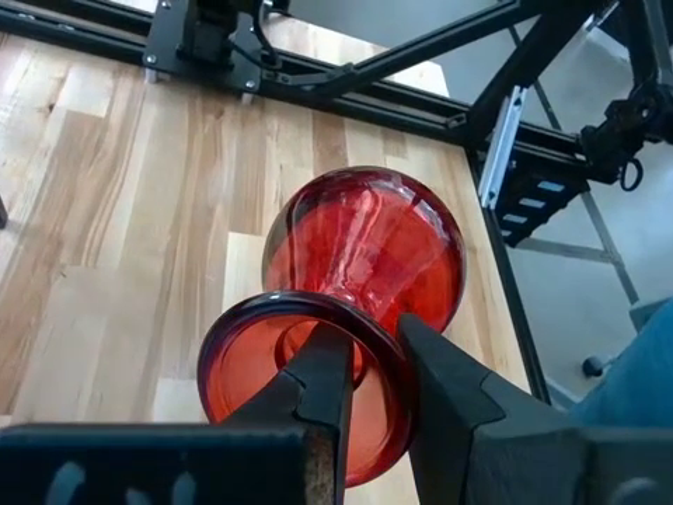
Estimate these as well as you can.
**Give the depth of the spot at pixel (543, 55) relative to the camera. Report lengths in m. Round it. Tell me briefly.**
Approximately 0.52 m.

**Determine whether the spot at pixel (136, 225) is positioned at a distance of less than 0.6 m from the camera. Answer yes or no.**
Yes

**Is the spot at pixel (569, 111) in excess of 6.2 m from the lens? Answer yes or no.**
No

**How far does the spot at pixel (7, 124) lie from the point of view of this shot, in m? Round it. Tell me briefly.**
0.41 m or so.

**Does the spot at pixel (309, 62) sit beyond the 0.28 m mark from the camera? Answer yes or no.**
Yes

**How far does the camera sit from the spot at pixel (128, 142), in m? Round it. Answer in a sentence.**
I'd estimate 0.45 m.

**Guess how far the spot at pixel (118, 146) is from the lens. Report lengths in m. Round it. Tell me briefly.**
0.44 m or so.

